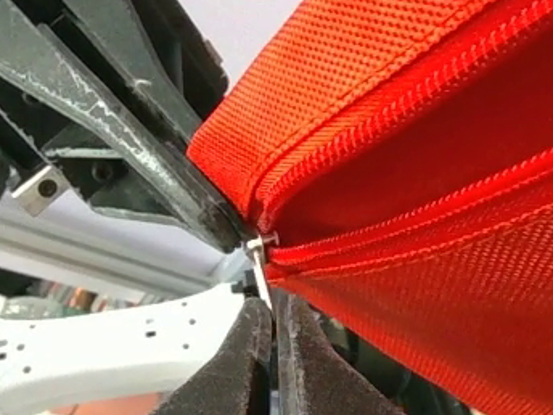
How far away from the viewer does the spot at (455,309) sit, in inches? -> Approx. 5.2 inches.
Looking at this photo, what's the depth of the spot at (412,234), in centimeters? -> Approx. 11.8 centimeters.
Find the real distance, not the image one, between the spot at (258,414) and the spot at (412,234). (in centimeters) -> Approx. 4.8 centimeters.
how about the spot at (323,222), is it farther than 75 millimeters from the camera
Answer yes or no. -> Yes.
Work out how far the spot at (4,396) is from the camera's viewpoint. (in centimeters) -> Approx. 46.6 centimeters.
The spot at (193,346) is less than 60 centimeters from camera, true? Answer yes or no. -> Yes.
